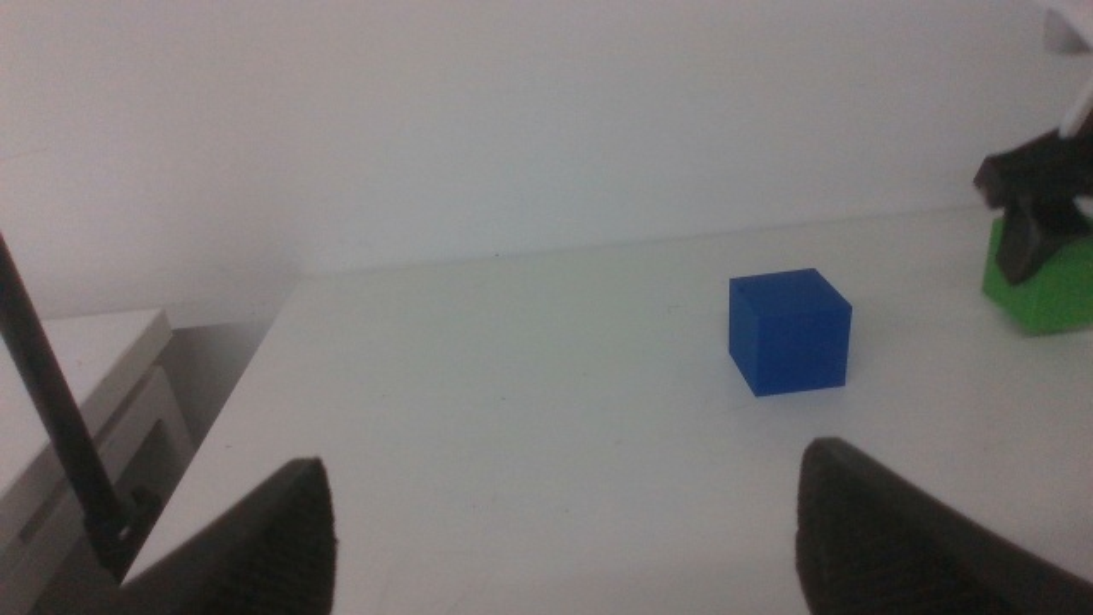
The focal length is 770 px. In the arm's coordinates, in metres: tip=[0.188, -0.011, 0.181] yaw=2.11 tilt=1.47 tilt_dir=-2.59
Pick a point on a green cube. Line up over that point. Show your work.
Green cube: pixel (1049, 301)
Spot straight below the gripper: below the image
Error right in the image ~ 0.268 m
Error up in the image ~ 0.300 m
Image right, in the arm's axes = (cos(yaw), sin(yaw)) = (cos(2.11), sin(2.11)) = (-0.513, 0.858)
Image up, in the arm's axes = (-sin(yaw), cos(yaw)) = (-0.858, -0.513)
Move = error right * image right + error up * image up = 0.268 * (-0.513, 0.858) + 0.300 * (-0.858, -0.513) = (-0.395, 0.076) m
Target = tip + move = (0.188, -0.011) + (-0.395, 0.076) = (-0.207, 0.065) m
Length of the move = sqrt((-0.395)**2 + 0.076**2) = 0.402 m
Lined up to begin with (within 0.02 m)? 0.402 >= 0.02, so no
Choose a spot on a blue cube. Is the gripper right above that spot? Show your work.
Blue cube: pixel (788, 308)
Spot straight below the gripper: below the image
Error right in the image ~ 0.117 m
Error up in the image ~ 0.284 m
Image right, in the arm's axes = (cos(yaw), sin(yaw)) = (cos(2.11), sin(2.11)) = (-0.513, 0.858)
Image up, in the arm's axes = (-sin(yaw), cos(yaw)) = (-0.858, -0.513)
Move = error right * image right + error up * image up = 0.117 * (-0.513, 0.858) + 0.284 * (-0.858, -0.513) = (-0.304, -0.045) m
Target = tip + move = (0.188, -0.011) + (-0.304, -0.045) = (-0.116, -0.056) m
Length of the move = sqrt((-0.304)**2 + (-0.045)**2) = 0.307 m
Lined up (within 0.02 m)? 0.307 >= 0.02, so no
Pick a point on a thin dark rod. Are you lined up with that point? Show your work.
Thin dark rod: pixel (96, 511)
Spot straight below the gripper: below the image
Error right in the image ~ -0.280 m
Error up in the image ~ 0.253 m
Image right, in the arm's axes = (cos(yaw), sin(yaw)) = (cos(2.11), sin(2.11)) = (-0.513, 0.858)
Image up, in the arm's axes = (-sin(yaw), cos(yaw)) = (-0.858, -0.513)
Move = error right * image right + error up * image up = -0.280 * (-0.513, 0.858) + 0.253 * (-0.858, -0.513) = (-0.073, -0.370) m
Target = tip + move = (0.188, -0.011) + (-0.073, -0.370) = (0.115, -0.381) m
Length of the move = sqrt((-0.073)**2 + (-0.370)**2) = 0.377 m
Lined up (within 0.02 m)? 0.377 >= 0.02, so no
